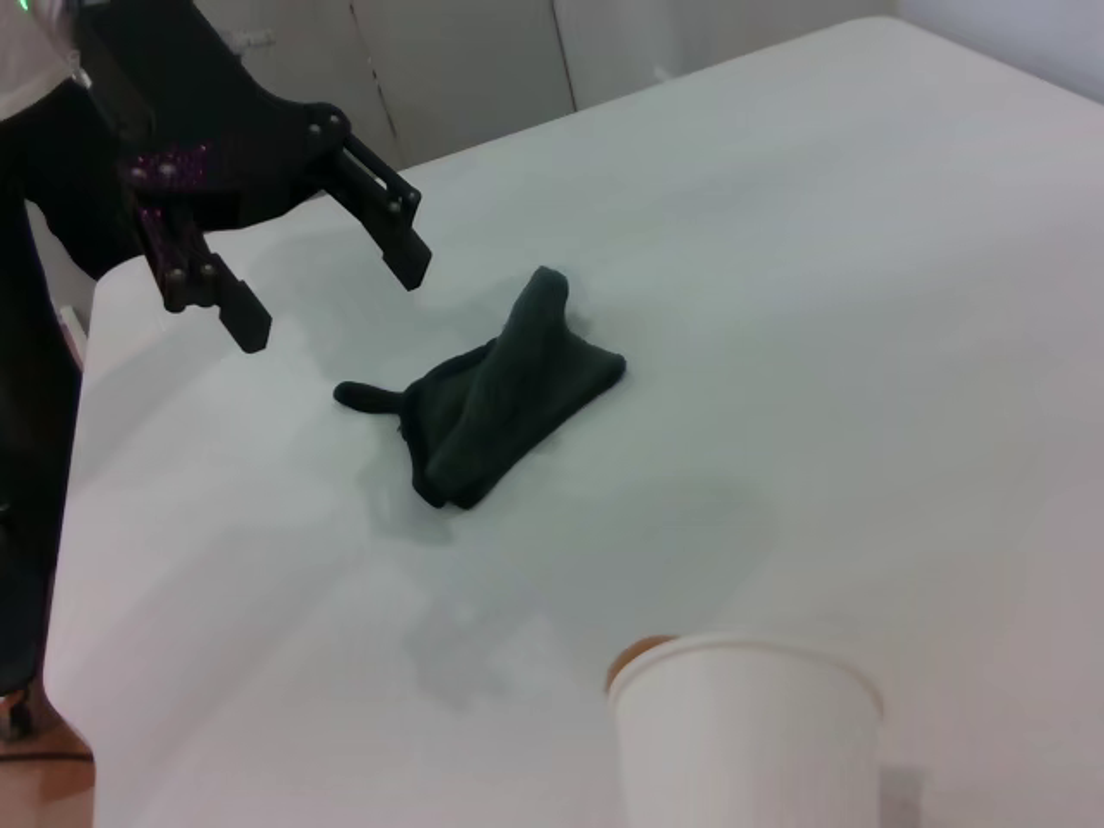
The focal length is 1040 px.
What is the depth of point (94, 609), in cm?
44.0
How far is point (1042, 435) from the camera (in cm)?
40.1
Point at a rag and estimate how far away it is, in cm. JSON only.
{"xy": [499, 395], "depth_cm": 45.8}
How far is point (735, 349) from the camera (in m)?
0.483
